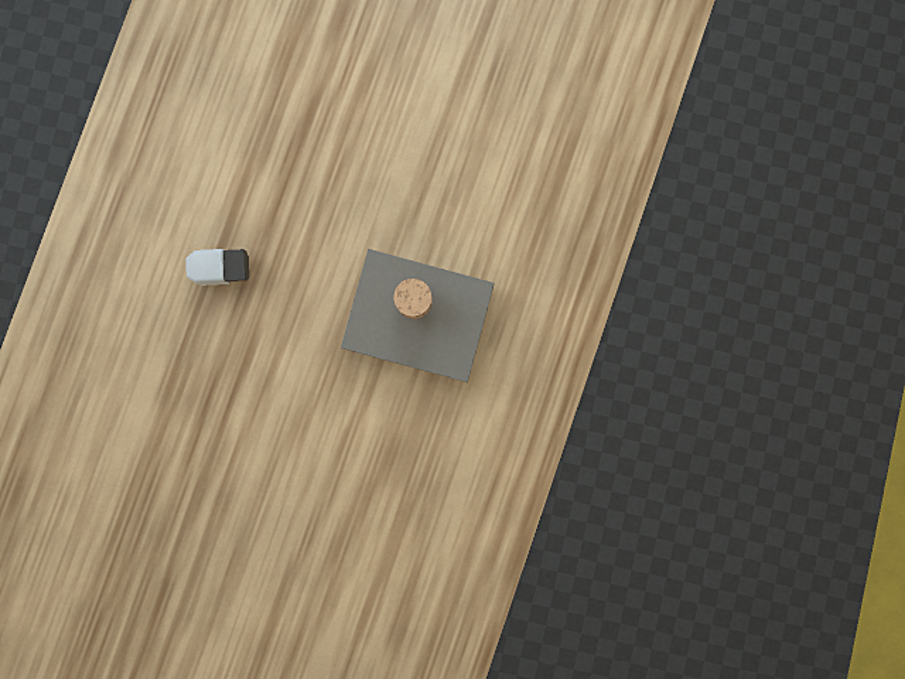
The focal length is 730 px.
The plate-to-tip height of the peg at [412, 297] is 2.2 centimeters.
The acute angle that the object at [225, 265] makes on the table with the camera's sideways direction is 3°.
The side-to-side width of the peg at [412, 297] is 2.1 centimeters.
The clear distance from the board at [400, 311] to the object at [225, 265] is 6.6 centimeters.
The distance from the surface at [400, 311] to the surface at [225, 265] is 11.3 centimeters.
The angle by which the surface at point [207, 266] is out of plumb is 90°.
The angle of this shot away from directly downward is 3°.
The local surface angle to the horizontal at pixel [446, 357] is 0°.
